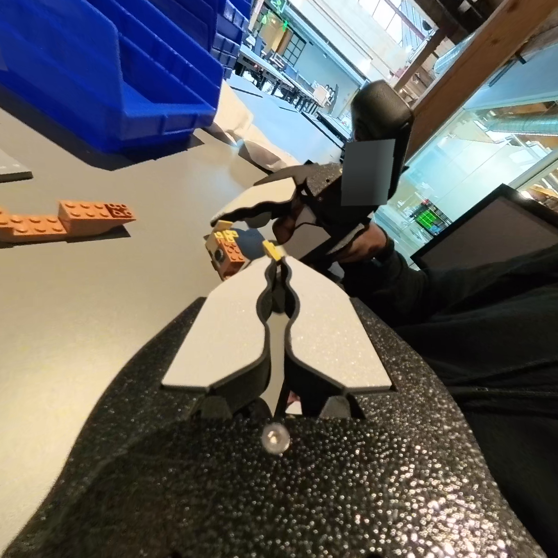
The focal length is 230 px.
Let me know how far beyond the plate at (271, 250) the wooden beam at (471, 69) sits along the viewing direction. Round it. Answer in a sentence. Along the optical axis, the wooden beam at (471, 69) lies beyond the plate at (271, 250) by 40 inches.
Let me know how far beyond the point at (10, 250) the dark sleeve at (452, 302) sits along the viewing direction. Round it. Answer in a sentence. Along the optical axis, the dark sleeve at (452, 302) lies beyond the point at (10, 250) by 8 inches.
Let me know how far beyond the point at (413, 356) the point at (248, 416) sits along the viewing direction. Round it. Answer in a sentence. Along the optical axis, the point at (248, 416) lies beyond the point at (413, 356) by 3 inches.
Let me know how far beyond the point at (198, 366) the point at (361, 114) sits along the viewing direction. Round it. Answer in a sentence. Along the optical axis, the point at (361, 114) lies beyond the point at (198, 366) by 4 inches.
Let me know how far beyond the point at (132, 378) the point at (490, 356) sits along the viewing direction. Round it. Answer in a sentence. Along the optical axis, the point at (490, 356) lies beyond the point at (132, 378) by 7 inches.
What's the distance between the plate at (271, 250) and the wooden beam at (471, 69)? Round it. Answer in a sentence. The actual distance between the plate at (271, 250) and the wooden beam at (471, 69) is close to 67 inches.
